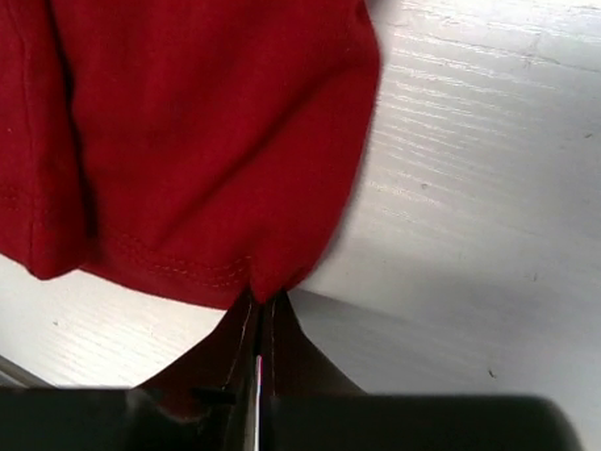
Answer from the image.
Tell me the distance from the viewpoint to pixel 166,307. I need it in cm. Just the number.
17.0

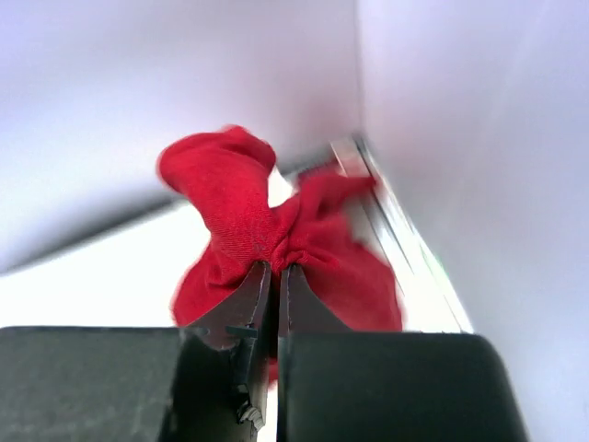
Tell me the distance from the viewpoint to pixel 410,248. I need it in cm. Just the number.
63.0

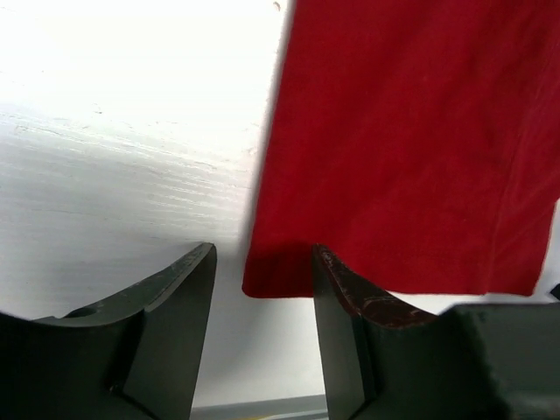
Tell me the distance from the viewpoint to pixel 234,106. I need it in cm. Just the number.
13.9

